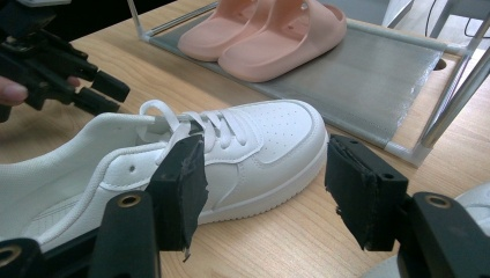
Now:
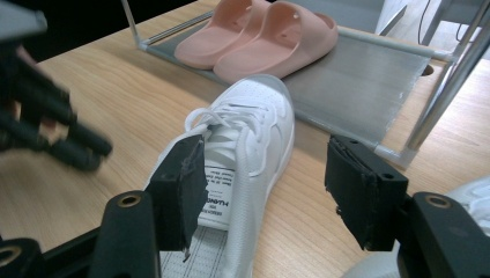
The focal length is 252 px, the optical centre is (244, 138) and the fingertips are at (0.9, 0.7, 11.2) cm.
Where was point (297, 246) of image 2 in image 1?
[305, 245]
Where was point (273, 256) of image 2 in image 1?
[279, 256]
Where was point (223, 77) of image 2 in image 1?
[228, 69]
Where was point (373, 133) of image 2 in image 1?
[384, 129]
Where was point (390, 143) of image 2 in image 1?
[401, 139]
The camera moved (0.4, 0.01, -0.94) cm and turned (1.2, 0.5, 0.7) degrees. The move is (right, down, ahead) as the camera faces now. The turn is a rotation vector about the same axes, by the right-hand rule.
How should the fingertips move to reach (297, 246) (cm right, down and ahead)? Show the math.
Match in image 1: (305, 245)
Lens distortion: small
Corrected for the turn = (305, 245) rotated by (-1.2, -0.5, -0.7) degrees = (305, 250)
Parallax in x = 305 - 297 = 8 px, too small to triangulate
Depth by eye ≈ 21.1 cm
Right of the camera = (x - centre x) · depth / focal length = (297 - 244) · 21.1 / 252 = 4.4 cm
Down from the camera = (y - centre y) · depth / focal length = (246 - 138) · 21.1 / 252 = 9.0 cm
From the fingertips = (right, down, depth) - fingertips = (4.4, 9.0, 21.1) - (0.9, 0.7, 11.2) = (3.5, 8.3, 9.9) cm
Between the fingers? no
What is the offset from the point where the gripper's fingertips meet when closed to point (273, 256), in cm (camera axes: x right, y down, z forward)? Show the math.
Match in image 1: (279, 256)
Lens distortion: small
Corrected for the turn = (279, 256) rotated by (-1.2, -0.5, -0.7) degrees = (279, 262)
Parallax in x = 279 - 273 = 6 px, too small to triangulate
Depth by eye ≈ 20.6 cm
Right of the camera = (x - centre x) · depth / focal length = (273 - 244) · 20.6 / 252 = 2.4 cm
Down from the camera = (y - centre y) · depth / focal length = (256 - 138) · 20.6 / 252 = 9.6 cm
From the fingertips = (right, down, depth) - fingertips = (2.4, 9.6, 20.6) - (0.9, 0.7, 11.2) = (1.5, 8.9, 9.4) cm
Between the fingers? no
